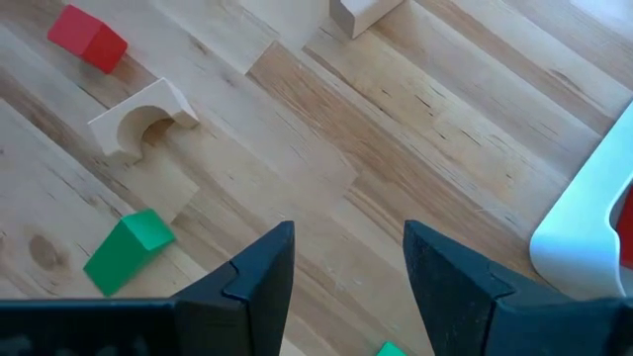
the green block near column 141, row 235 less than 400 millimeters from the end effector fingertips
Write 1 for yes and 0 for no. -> 1
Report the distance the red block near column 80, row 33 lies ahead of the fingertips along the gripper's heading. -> 152 millimeters
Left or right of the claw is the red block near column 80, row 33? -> left
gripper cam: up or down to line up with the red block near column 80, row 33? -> up
